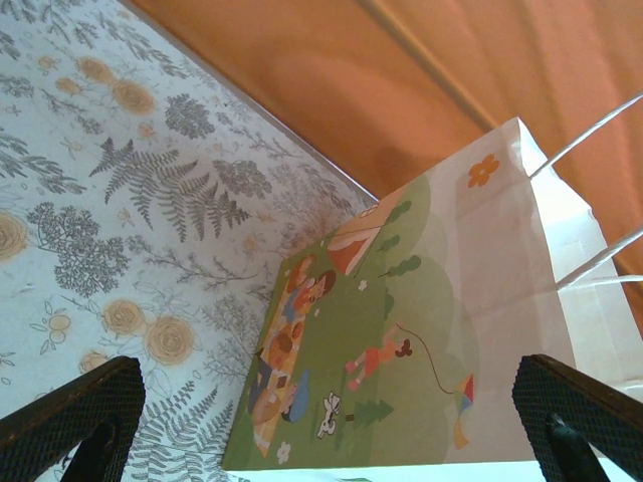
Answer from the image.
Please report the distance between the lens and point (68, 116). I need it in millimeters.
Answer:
346 mm
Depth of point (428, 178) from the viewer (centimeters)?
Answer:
30.2 cm
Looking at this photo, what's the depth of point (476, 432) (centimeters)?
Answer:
16.9 cm
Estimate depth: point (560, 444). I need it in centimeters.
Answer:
8.1 cm
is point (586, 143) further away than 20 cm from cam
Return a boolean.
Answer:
true
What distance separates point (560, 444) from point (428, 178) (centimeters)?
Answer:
24.1 cm
